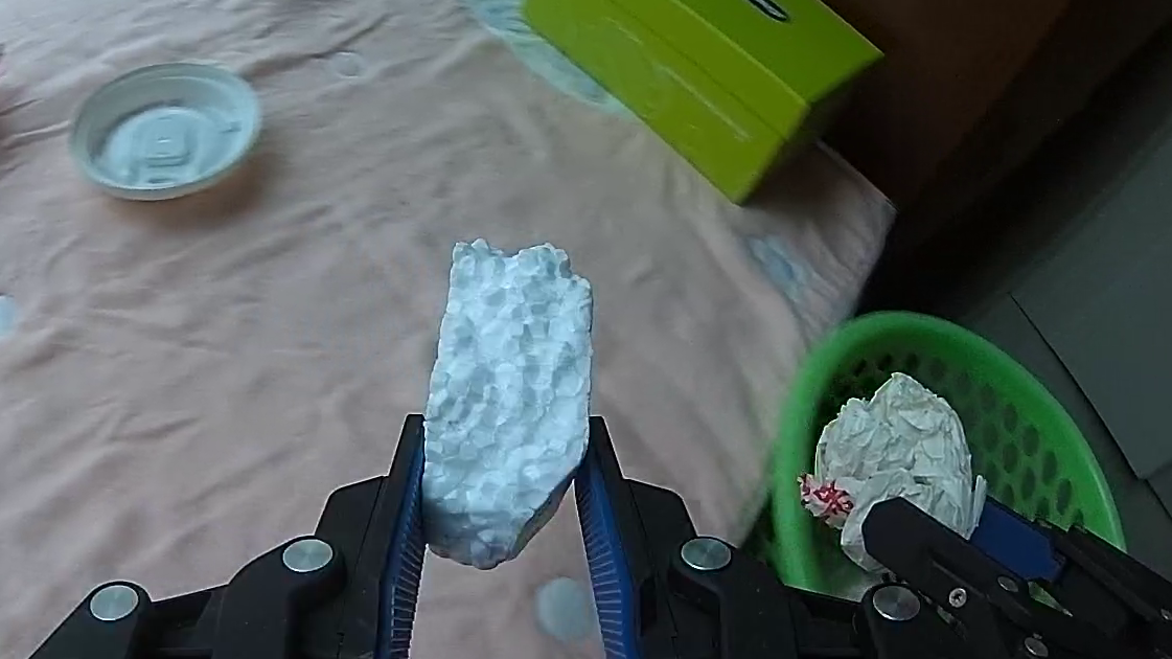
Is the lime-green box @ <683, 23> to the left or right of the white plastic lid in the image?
Right
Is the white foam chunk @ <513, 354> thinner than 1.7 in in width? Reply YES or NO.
YES
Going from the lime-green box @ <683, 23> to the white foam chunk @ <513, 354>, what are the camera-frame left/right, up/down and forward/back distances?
Left 4.0 in, down 6.2 in, back 8.8 in
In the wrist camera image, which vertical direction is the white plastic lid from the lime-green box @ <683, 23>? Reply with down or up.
Down
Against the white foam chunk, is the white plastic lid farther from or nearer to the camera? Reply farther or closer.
Farther
